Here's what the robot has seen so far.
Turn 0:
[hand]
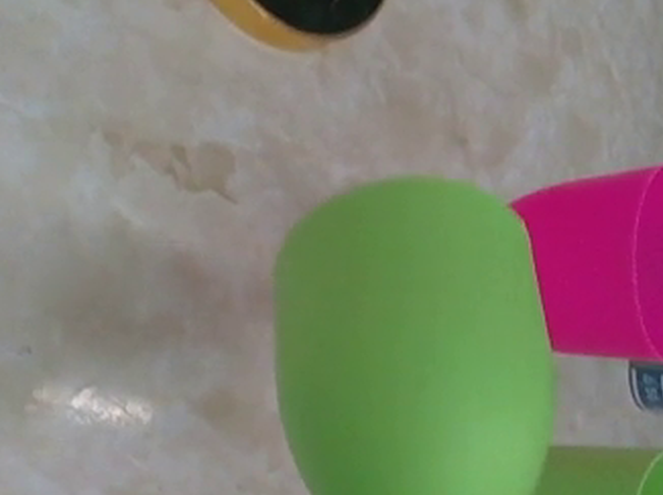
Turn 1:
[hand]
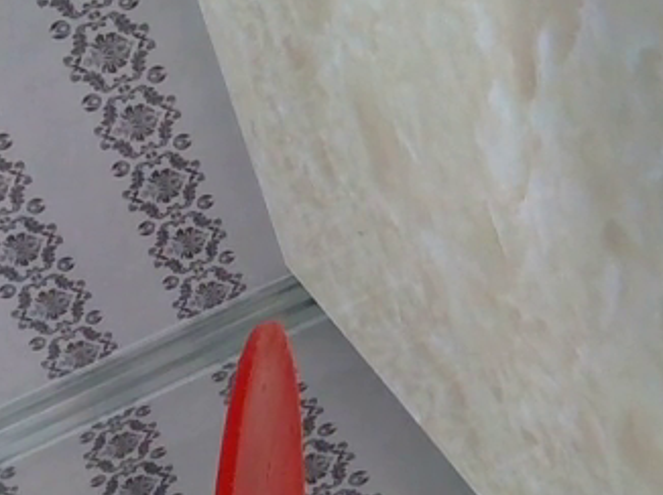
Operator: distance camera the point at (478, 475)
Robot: 44.6 cm
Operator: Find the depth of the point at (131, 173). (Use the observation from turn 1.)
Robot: 66.2 cm
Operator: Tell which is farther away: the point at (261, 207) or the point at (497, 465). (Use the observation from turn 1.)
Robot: the point at (261, 207)
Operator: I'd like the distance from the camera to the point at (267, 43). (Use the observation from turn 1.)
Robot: 47.2 cm
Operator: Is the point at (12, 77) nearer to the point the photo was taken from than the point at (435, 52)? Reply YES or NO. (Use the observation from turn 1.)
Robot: NO
